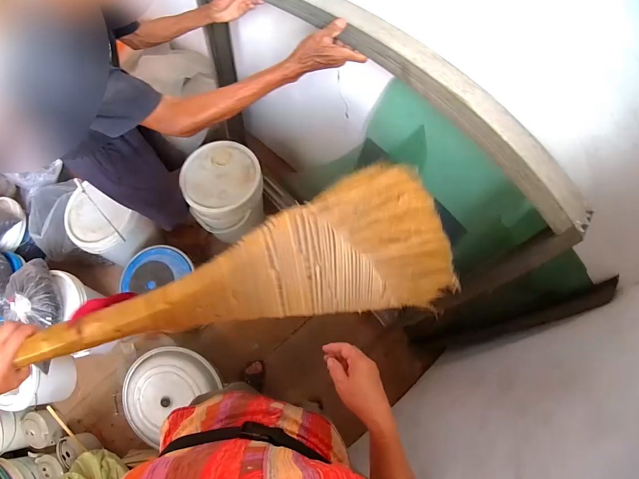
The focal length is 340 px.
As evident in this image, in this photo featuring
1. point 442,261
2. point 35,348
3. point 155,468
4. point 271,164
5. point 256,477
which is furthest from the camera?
point 271,164

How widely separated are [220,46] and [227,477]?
1074 millimetres

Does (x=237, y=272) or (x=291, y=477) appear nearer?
(x=291, y=477)

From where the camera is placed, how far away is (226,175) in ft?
3.882

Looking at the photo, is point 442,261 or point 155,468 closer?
point 155,468

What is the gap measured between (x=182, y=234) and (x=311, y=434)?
124.0cm

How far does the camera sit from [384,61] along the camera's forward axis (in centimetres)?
51.5

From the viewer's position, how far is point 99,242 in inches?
42.90

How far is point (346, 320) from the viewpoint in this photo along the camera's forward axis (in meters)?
1.380

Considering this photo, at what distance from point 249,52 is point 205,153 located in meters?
0.420

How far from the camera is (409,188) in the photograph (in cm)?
49.1

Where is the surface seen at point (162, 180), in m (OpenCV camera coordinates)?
(-0.488, -0.196, 0.996)

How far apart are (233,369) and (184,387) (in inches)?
12.65

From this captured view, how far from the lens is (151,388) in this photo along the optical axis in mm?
1000

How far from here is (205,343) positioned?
50.94 inches

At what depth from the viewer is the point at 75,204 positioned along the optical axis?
1.102 metres

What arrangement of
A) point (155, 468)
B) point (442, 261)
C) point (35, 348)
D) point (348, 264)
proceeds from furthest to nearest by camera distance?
point (442, 261) → point (348, 264) → point (35, 348) → point (155, 468)

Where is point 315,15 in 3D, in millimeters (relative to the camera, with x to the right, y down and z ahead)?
(16, -413, 537)

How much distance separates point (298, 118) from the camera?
3.799 ft

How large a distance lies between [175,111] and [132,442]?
127.2cm

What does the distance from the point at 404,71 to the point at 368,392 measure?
0.486 m

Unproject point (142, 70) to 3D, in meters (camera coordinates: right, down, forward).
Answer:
(-0.688, -0.738, 1.175)
